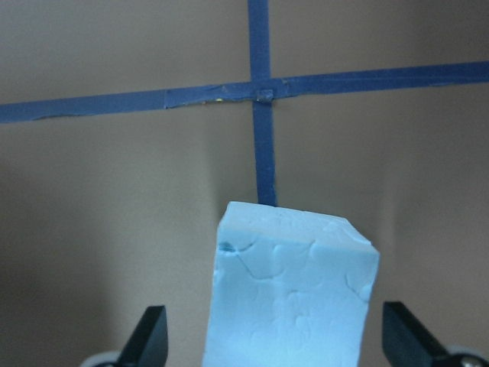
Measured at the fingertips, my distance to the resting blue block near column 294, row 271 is 4.0 centimeters.
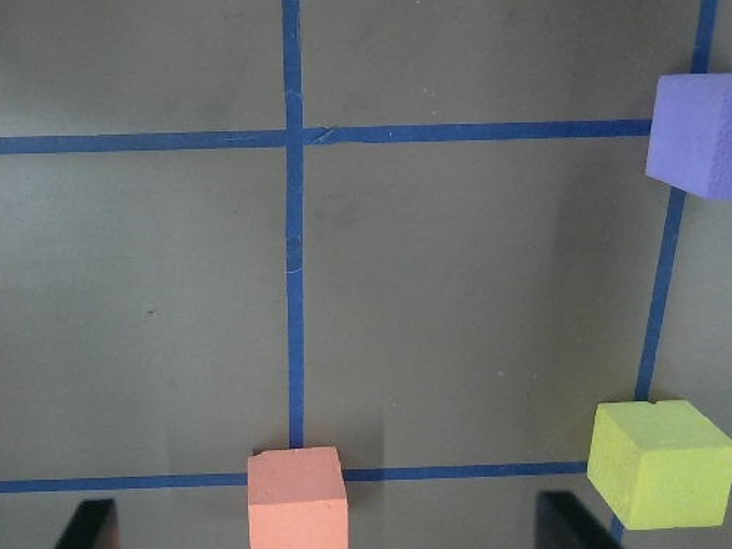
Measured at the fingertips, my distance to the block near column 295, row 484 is 28.6 centimeters.
